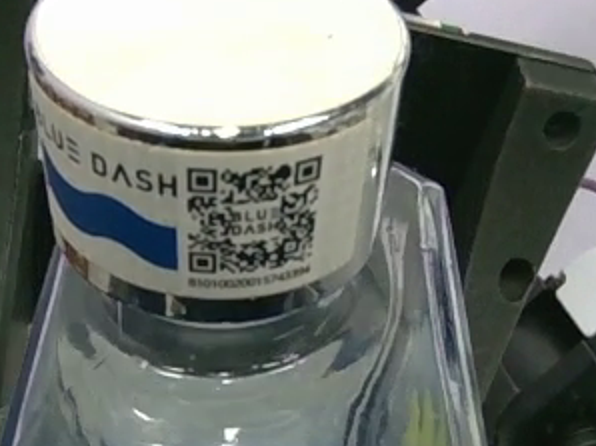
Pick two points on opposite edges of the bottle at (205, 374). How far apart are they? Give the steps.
Physical span ≈ 4.8 cm
Edges: (26, 356), (474, 403)
Span in pixels = √((474 - 26)² + (403 - 356)²) = 450 px
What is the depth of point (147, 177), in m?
0.069
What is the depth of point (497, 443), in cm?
38.4
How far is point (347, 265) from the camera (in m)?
0.083
